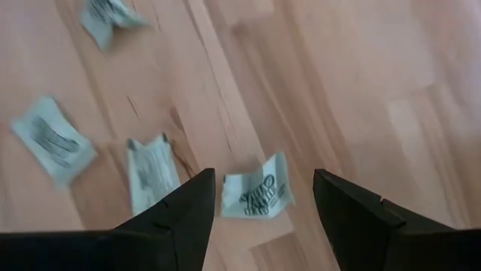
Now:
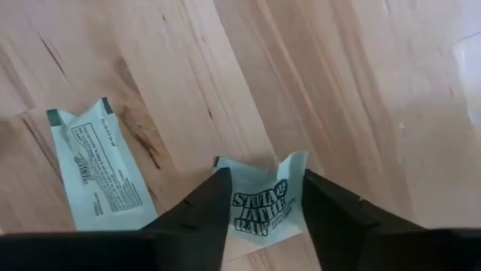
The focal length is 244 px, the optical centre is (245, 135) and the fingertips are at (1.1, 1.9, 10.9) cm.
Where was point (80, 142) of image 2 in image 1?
[144, 162]
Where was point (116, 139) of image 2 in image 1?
[168, 160]
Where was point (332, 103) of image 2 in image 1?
[309, 140]
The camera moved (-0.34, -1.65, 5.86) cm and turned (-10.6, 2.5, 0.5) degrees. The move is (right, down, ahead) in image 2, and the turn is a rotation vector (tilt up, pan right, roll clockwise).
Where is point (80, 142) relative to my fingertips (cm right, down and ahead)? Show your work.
Match in image 1: (144, 162)
Lens distortion: small
Without the rotation = (144, 162) rotated by (10.6, -2.5, -0.5) degrees = (132, 118)
Disparity in x = 132 - 80 = 52 px
Pixels from centre = 132 - 245 = -113 px
Depth = (focal length · move right - pixels from centre · move ahead) / disparity = (244 · (-0.34) - (-113) · 5.86) / 52 = (-82.96 - (-662.18)) / 52 = 579.22 / 52 = 11.1 cm
Right of the camera = (x - centre x) · depth / focal length = (80 - 245) · 11.1 / 244 = -7.5 cm
Down from the camera = (y - centre y) · depth / focal length = (142 - 135) · 11.1 / 244 = 0.3 cm
From the fingertips = (right, down, depth) - fingertips = (-7.5, 0.3, 11.1) - (1.1, 1.9, 10.9) = (-8.6, -1.6, 0.2) cm
Would closing now pinch that exact spot? no
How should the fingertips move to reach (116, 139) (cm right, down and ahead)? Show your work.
Match in image 1: (168, 160)
Lens distortion: small
Without the rotation = (168, 160) rotated by (10.6, -2.5, -0.5) degrees = (156, 115)
Disparity in x = 156 - 116 = 40 px
Pixels from centre = 156 - 245 = -89 px
Depth = (focal length · move right - pixels from centre · move ahead) / disparity = (244 · (-0.34) - (-89) · 5.86) / 40 = (-82.96 - (-521.54)) / 40 = 438.58 / 40 = 11.0 cm
Right of the camera = (x - centre x) · depth / focal length = (116 - 245) · 11.0 / 244 = -5.8 cm
Down from the camera = (y - centre y) · depth / focal length = (139 - 135) · 11.0 / 244 = 0.2 cm
From the fingertips = (right, down, depth) - fingertips = (-5.8, 0.2, 11.0) - (1.1, 1.9, 10.9) = (-6.9, -1.7, 0.1) cm
Would closing now pinch that exact spot? no
